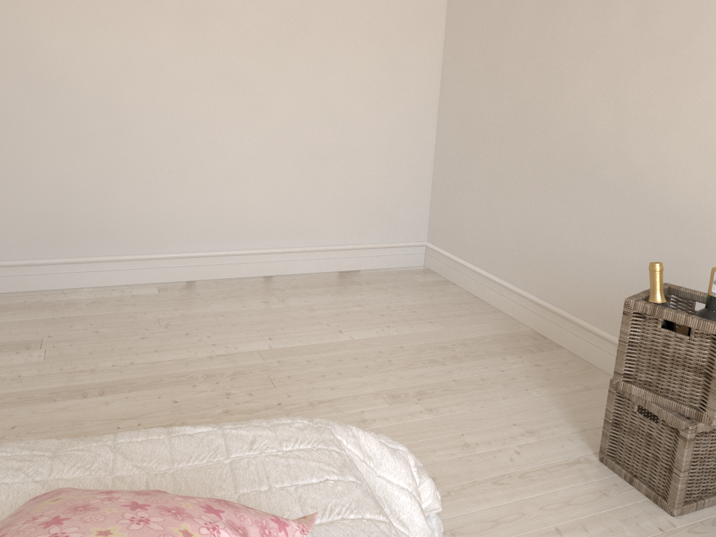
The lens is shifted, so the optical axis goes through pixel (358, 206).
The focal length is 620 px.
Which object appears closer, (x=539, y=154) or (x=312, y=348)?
(x=312, y=348)

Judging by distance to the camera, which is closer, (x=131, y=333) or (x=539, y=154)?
(x=131, y=333)

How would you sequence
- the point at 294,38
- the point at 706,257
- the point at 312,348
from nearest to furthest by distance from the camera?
1. the point at 706,257
2. the point at 312,348
3. the point at 294,38

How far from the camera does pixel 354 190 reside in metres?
3.58

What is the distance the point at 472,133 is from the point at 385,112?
0.52 m

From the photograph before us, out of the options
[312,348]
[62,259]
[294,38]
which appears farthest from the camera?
[294,38]

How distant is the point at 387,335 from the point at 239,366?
70 cm

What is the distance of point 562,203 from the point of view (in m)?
2.73

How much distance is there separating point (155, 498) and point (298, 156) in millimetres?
2845

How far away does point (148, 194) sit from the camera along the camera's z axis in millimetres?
3139

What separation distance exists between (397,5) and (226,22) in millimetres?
968

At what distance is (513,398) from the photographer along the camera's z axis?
7.32 ft

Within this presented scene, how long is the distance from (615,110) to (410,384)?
134 centimetres

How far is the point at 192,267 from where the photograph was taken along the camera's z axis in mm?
3288

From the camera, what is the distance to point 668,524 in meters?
1.61

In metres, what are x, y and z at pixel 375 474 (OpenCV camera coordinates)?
(0.03, 0.48, 1.10)

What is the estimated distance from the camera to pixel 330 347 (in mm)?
2568

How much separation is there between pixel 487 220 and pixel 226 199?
4.57 feet

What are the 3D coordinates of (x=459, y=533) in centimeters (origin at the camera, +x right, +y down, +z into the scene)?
(25, 81, 153)

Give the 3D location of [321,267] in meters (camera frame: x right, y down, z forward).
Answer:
(-0.21, 0.35, 3.59)

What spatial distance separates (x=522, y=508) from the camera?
1.64 m

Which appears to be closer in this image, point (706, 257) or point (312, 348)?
point (706, 257)

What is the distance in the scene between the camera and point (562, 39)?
2.71 meters
